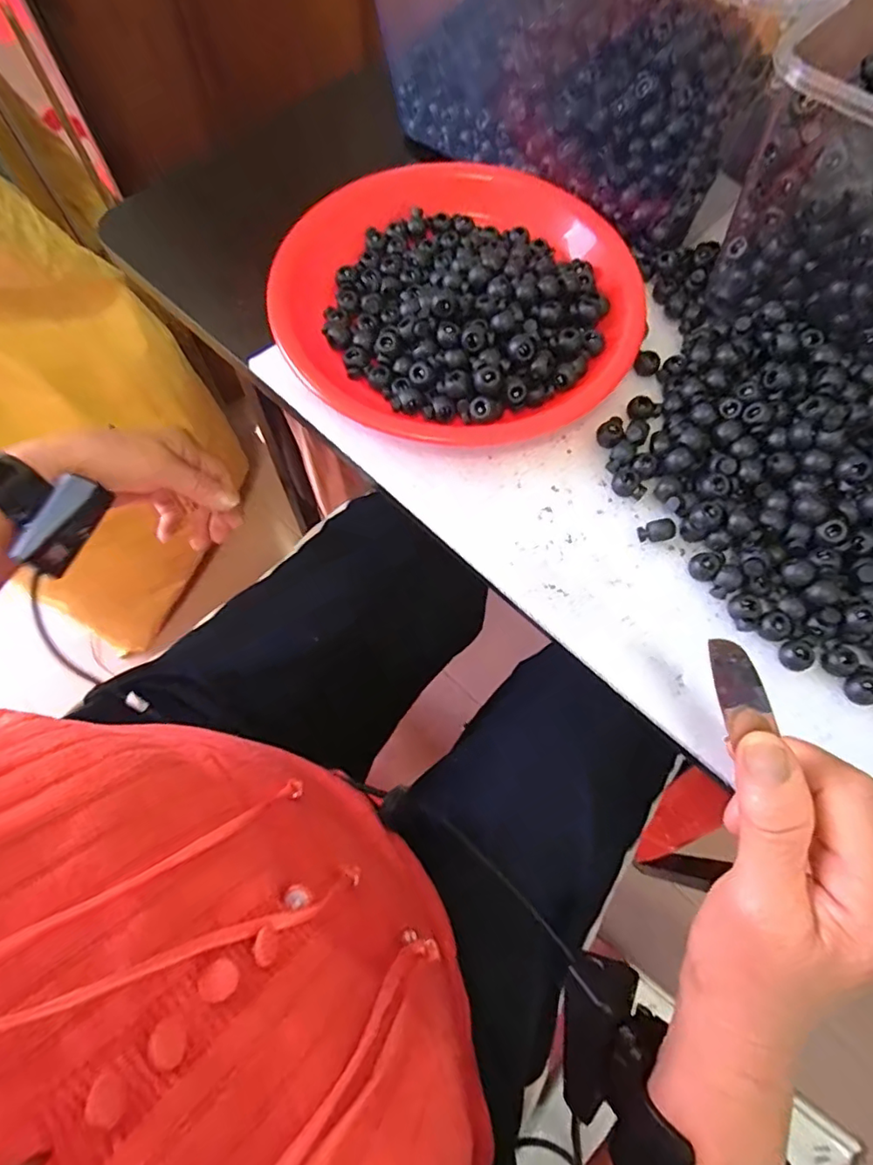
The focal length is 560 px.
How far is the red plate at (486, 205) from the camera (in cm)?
35.8
